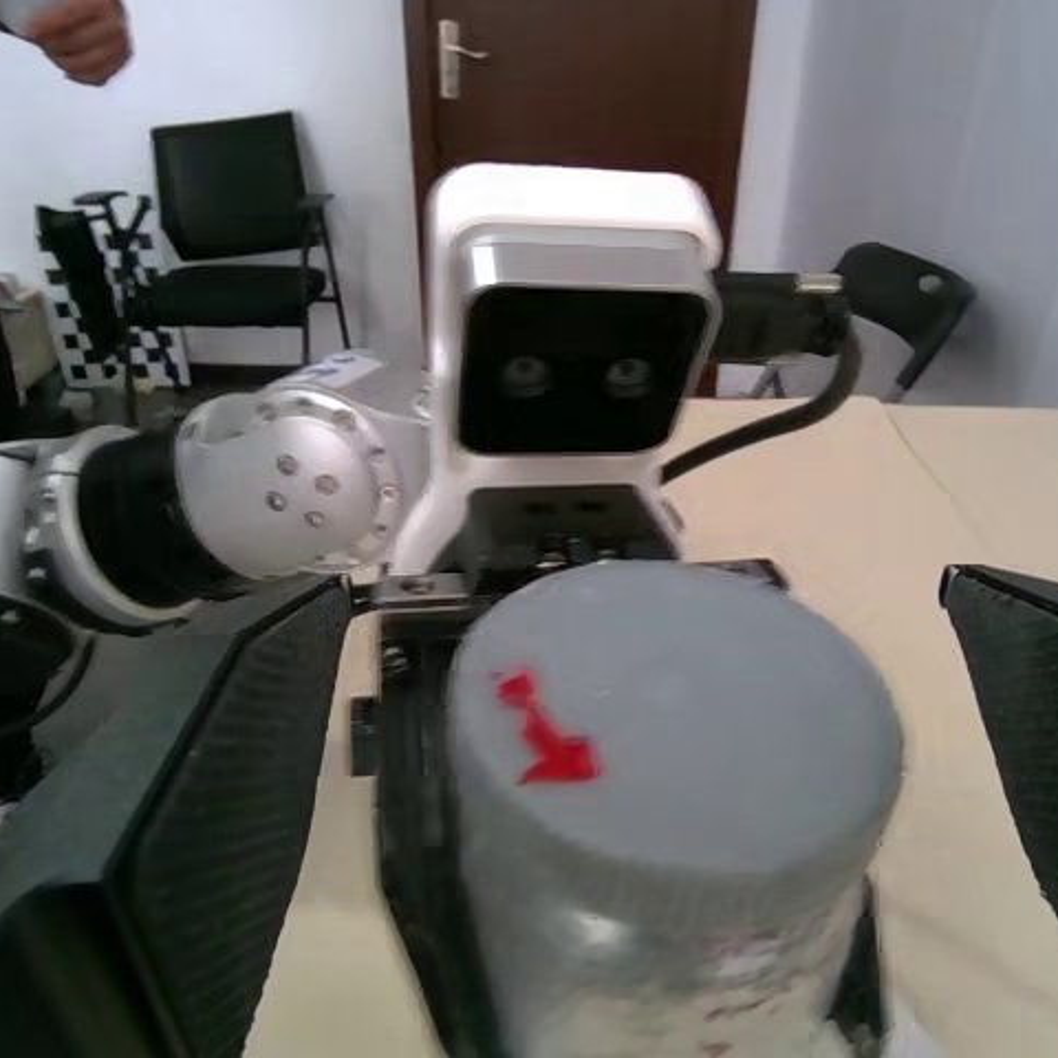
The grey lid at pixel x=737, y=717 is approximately 42mm in width.
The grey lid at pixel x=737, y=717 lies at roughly 82mm from the camera.
